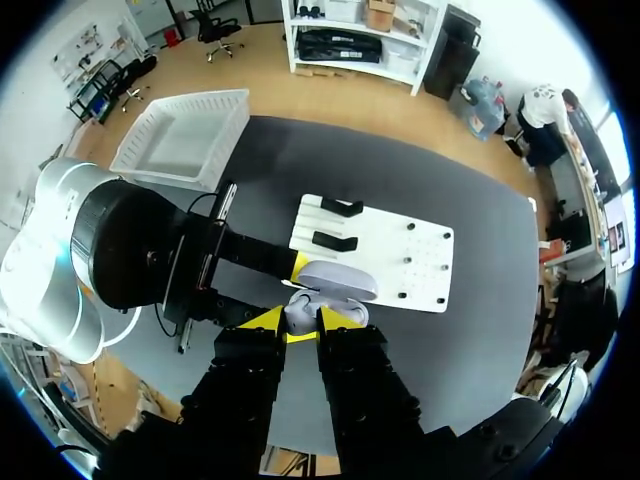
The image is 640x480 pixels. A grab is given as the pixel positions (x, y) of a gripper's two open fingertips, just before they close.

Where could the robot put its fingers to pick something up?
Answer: [[330, 257], [336, 232]]

